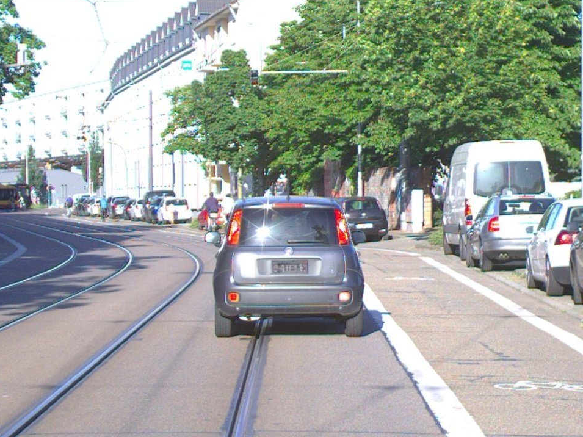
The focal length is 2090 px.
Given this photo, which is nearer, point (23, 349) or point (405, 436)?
point (405, 436)

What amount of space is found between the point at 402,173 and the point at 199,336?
2162 inches

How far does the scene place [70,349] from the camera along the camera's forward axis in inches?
840

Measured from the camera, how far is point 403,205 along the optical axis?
77.6 m

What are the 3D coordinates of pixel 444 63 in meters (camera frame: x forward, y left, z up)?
(53.80, -3.95, 3.97)

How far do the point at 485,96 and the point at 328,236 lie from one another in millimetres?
30986

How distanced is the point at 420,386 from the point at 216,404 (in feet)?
7.71

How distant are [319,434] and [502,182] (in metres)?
31.9

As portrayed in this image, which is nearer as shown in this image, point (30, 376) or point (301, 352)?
point (30, 376)

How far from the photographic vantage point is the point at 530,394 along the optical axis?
55.4 feet

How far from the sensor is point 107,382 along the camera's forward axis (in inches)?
690

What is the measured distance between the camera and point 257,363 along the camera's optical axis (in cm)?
1953

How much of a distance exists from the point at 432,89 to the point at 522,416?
4003 centimetres

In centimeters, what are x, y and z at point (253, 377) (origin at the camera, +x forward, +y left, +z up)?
(1798, 32, -136)

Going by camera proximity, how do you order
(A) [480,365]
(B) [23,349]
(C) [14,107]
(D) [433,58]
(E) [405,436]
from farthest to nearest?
(C) [14,107] → (D) [433,58] → (B) [23,349] → (A) [480,365] → (E) [405,436]

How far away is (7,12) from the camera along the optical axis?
7430cm

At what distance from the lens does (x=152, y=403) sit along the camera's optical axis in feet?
51.9

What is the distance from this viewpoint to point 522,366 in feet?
64.6

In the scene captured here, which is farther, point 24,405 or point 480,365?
point 480,365

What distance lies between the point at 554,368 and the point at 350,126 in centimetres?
5679

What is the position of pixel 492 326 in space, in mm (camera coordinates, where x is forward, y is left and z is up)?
(25414, -2444, -1303)

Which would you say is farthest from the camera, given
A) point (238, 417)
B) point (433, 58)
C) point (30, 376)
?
point (433, 58)

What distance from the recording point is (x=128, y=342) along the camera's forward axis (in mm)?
22401
